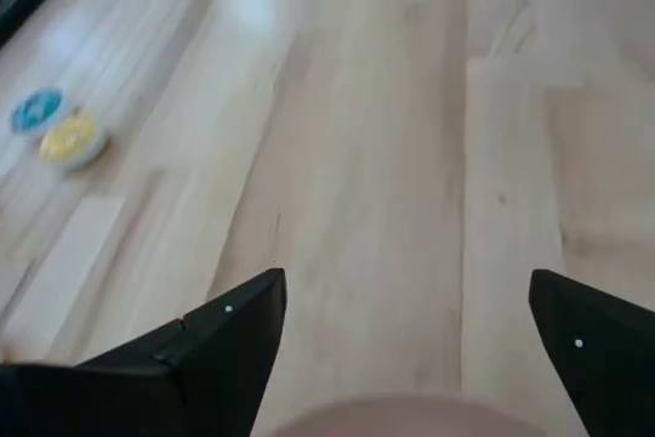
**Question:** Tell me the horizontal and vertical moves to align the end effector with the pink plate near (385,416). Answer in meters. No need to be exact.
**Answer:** 0.01 metres to the left, then 0.08 metres down.

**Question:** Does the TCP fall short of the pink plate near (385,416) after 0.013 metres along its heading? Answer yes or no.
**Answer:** Yes.

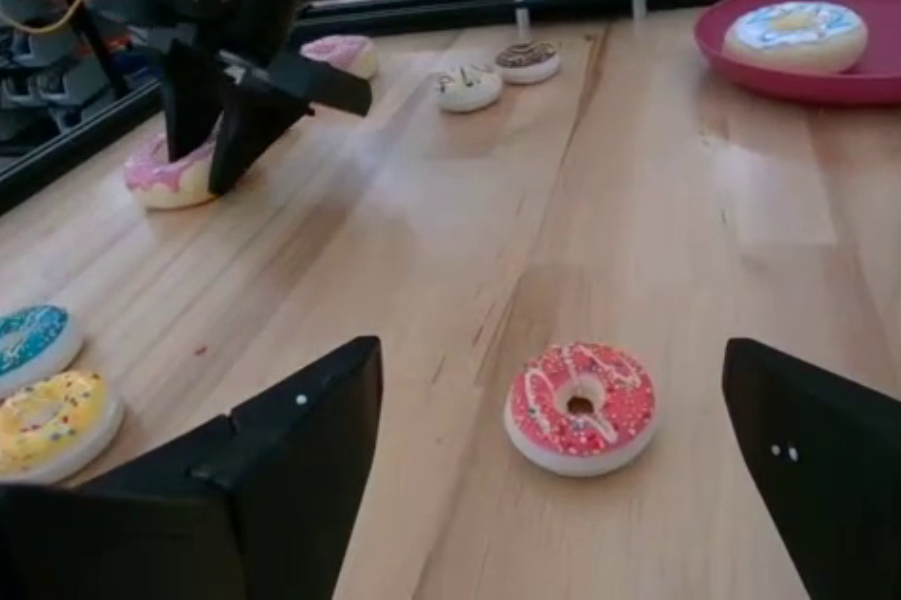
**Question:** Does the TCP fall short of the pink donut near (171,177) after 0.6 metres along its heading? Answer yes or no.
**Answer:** No.

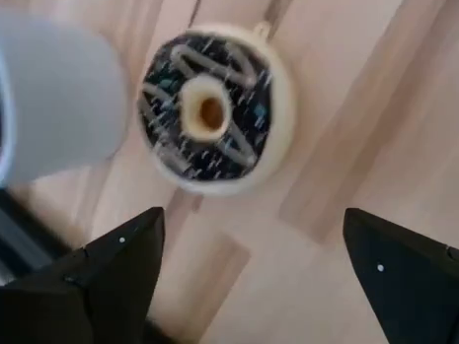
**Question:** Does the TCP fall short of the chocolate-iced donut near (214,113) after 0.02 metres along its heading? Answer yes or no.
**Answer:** Yes.

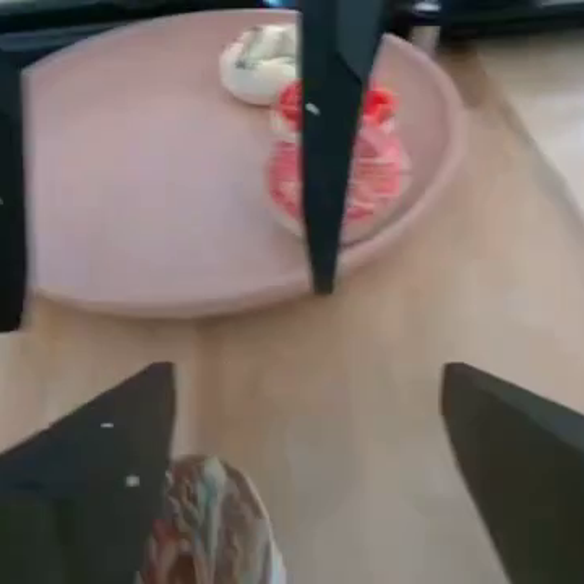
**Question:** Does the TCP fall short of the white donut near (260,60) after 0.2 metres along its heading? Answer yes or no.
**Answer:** No.

